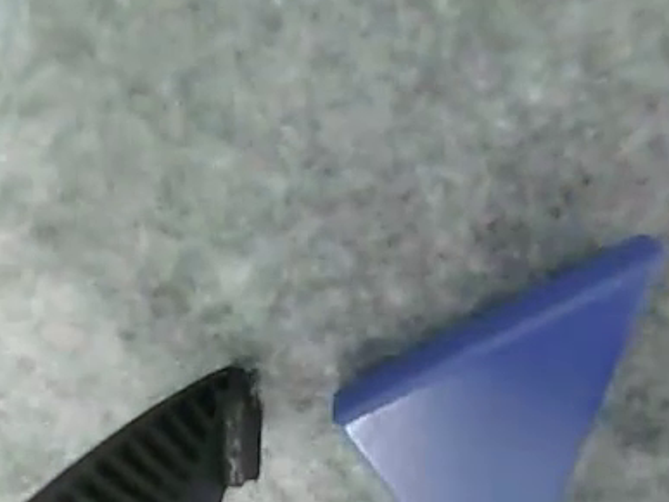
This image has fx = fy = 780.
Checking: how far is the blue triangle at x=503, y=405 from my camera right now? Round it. About 11 cm
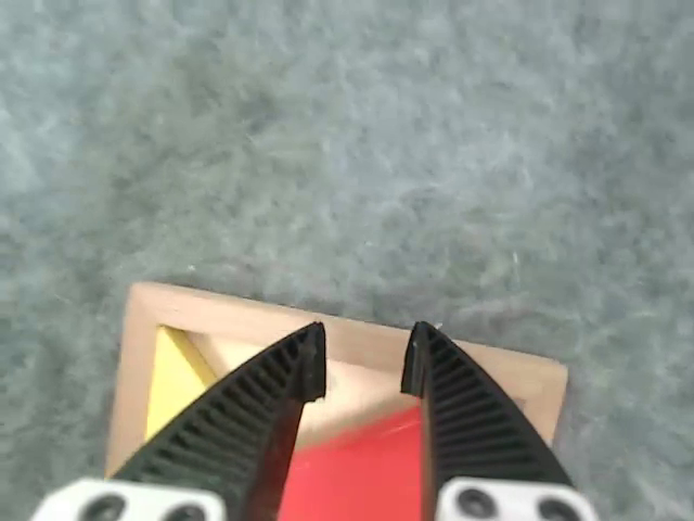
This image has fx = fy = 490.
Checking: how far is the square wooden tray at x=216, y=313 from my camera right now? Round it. About 13 cm
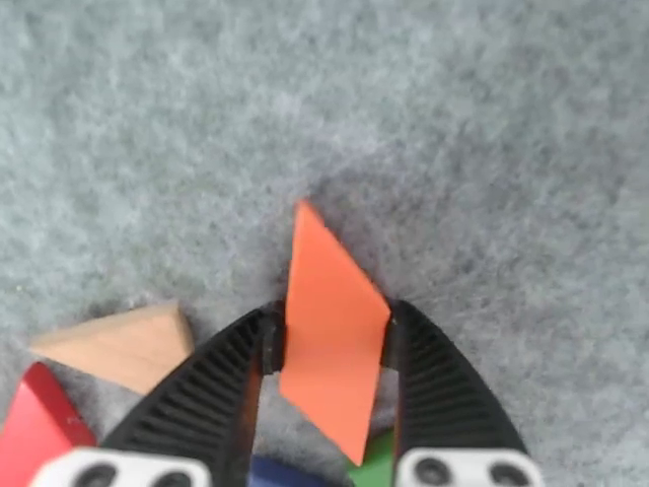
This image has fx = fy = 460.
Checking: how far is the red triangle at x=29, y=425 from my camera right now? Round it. About 11 cm
